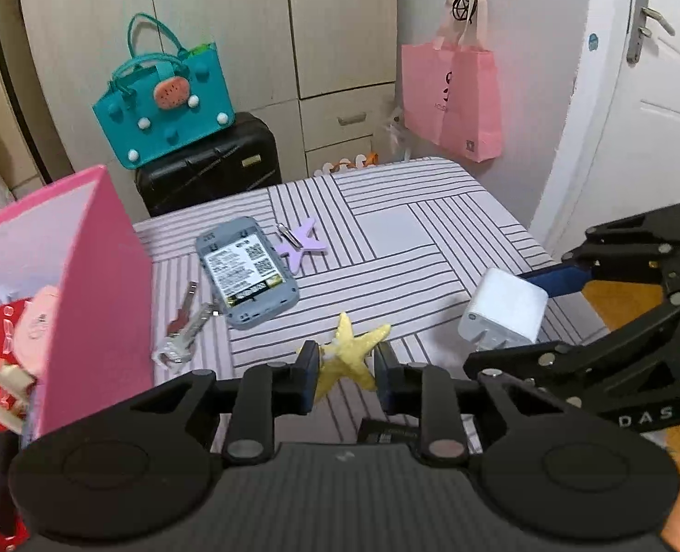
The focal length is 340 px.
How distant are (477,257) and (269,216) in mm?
196

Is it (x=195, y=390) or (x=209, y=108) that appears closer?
(x=195, y=390)

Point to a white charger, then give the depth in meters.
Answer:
(504, 315), 0.164 meters

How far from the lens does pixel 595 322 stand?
0.751 feet

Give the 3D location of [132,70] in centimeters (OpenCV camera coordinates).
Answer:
(-51.4, -50.5, 62.0)

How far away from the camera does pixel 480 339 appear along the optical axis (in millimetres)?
172

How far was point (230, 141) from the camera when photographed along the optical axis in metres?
0.727

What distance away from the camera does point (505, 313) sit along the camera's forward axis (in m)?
0.164

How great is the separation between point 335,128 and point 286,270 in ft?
3.048

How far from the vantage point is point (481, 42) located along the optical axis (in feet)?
1.961

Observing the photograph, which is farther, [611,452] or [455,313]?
[455,313]

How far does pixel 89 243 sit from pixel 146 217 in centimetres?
90.2

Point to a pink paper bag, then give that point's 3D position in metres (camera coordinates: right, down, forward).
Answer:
(452, 101), at (0.267, -0.416, 0.714)

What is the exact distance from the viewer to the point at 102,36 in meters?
0.530

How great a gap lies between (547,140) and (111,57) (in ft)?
3.381

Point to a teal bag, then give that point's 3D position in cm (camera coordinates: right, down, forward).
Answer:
(169, 105), at (-36.3, -35.8, 59.8)

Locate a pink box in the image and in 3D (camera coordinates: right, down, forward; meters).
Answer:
(86, 280), at (-0.139, 0.003, 0.152)

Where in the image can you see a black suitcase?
(210,170)

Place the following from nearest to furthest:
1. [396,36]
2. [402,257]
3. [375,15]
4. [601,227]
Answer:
[601,227], [402,257], [375,15], [396,36]

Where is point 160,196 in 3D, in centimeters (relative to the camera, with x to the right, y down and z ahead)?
(-41.4, -18.1, 70.1)

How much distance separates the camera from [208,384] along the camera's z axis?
0.089 m

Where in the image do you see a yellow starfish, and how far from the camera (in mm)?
(350,354), 158 mm

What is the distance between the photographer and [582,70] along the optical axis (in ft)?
1.392
